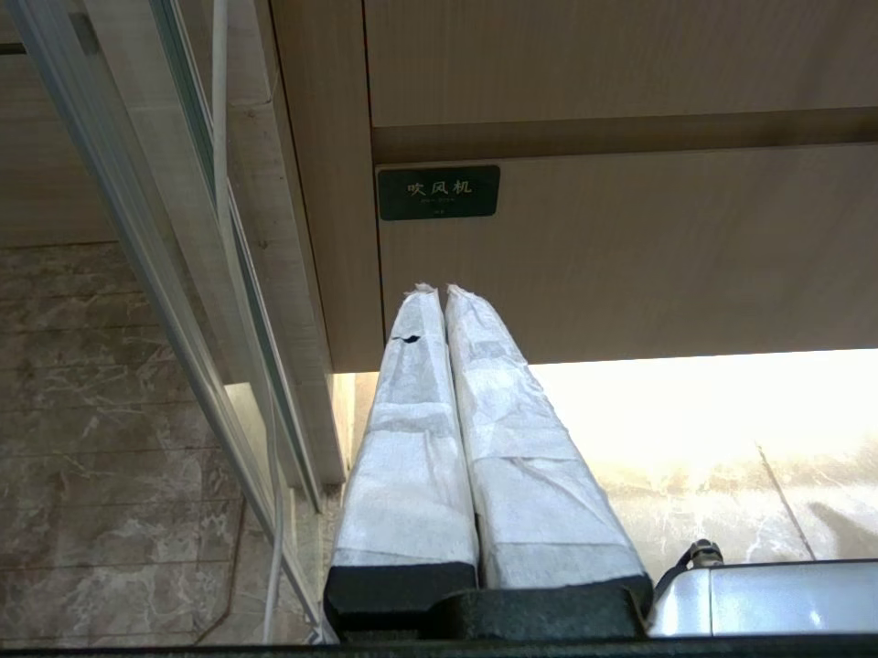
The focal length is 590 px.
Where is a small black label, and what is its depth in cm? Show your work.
Pixel: (452, 190)
Edges: (378, 195), (497, 190)
Span in pixels = √((497 - 378)² + (195 - 190)²) = 119 px
True span ≈ 9.9 cm
Distance from the camera = focal length × true span / span in pixels = 590 × 9.9 / 119 = 49.1 cm
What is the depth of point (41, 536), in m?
0.735
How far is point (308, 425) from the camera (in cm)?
63.7
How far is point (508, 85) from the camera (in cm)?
42.2
